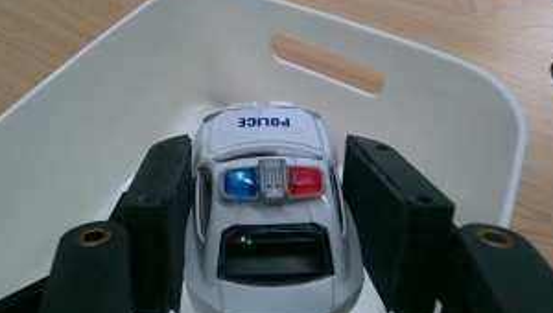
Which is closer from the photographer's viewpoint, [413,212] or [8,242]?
[413,212]

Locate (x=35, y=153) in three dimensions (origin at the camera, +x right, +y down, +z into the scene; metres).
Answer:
(-0.125, -0.001, 0.196)

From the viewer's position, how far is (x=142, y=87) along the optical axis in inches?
9.58

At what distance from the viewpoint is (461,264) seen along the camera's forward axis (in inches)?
2.77

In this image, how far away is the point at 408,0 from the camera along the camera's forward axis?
0.37 metres

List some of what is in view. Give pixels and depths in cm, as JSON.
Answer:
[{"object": "toy police car", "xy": [268, 221], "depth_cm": 8.3}]

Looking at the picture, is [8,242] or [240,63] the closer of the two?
[8,242]

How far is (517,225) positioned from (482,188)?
0.08m

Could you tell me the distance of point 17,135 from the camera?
183mm

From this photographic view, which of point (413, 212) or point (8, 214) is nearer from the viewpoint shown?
point (413, 212)

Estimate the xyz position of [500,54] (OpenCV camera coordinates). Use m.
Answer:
(0.172, -0.080, 0.326)

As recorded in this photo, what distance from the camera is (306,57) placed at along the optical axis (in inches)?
12.92

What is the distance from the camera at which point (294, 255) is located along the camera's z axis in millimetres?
82

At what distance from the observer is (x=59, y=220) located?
0.23 m

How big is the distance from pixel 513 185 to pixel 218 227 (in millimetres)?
119

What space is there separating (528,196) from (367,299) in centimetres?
12.1

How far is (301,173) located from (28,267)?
207mm

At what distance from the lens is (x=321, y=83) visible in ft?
0.80
